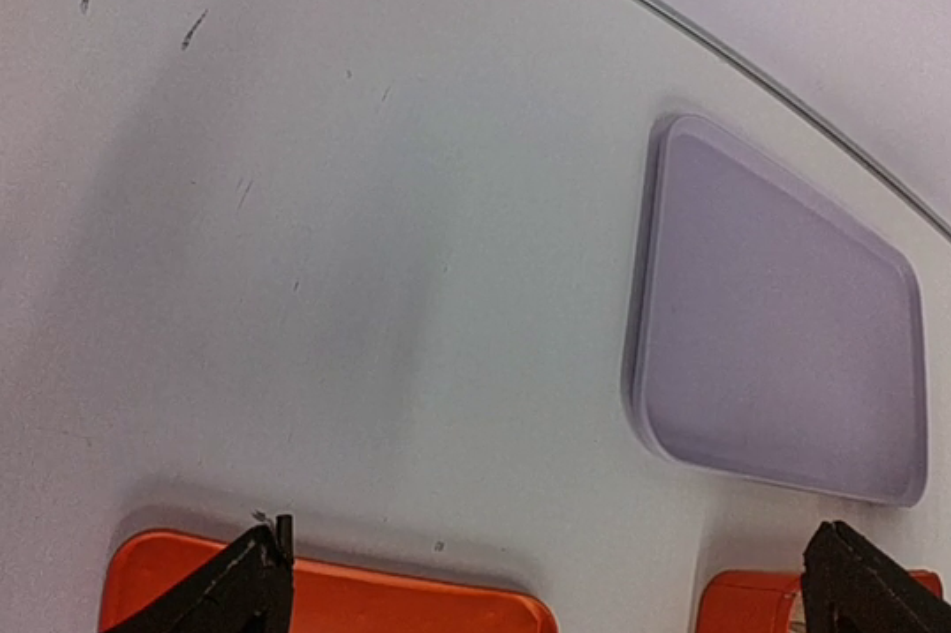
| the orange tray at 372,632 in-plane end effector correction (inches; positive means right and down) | (-3, 5) |
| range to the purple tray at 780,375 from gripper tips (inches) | 12 |
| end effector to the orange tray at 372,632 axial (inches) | 2 |
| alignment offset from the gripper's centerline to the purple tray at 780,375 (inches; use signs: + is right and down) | (6, 5) |
